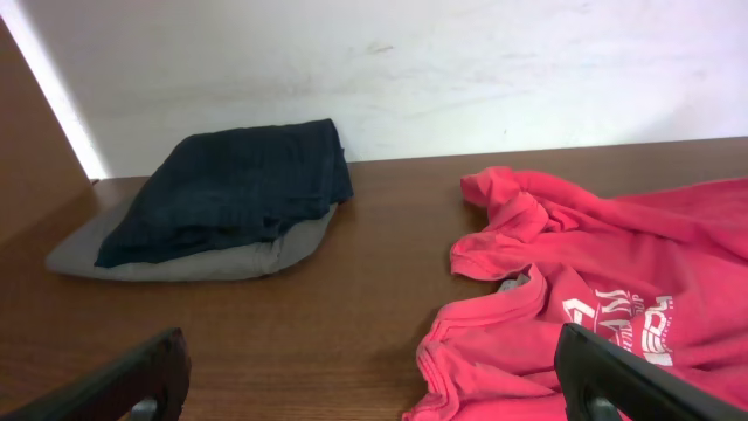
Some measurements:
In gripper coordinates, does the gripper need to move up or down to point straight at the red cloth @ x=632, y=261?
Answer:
down
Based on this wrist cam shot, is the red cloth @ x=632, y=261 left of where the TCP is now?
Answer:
no
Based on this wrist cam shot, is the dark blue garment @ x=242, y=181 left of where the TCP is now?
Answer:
yes
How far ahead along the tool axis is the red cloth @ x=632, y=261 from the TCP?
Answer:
0.226 metres
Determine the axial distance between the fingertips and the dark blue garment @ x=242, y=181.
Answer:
0.365 metres
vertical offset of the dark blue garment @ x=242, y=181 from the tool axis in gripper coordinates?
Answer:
down: 0.101 metres
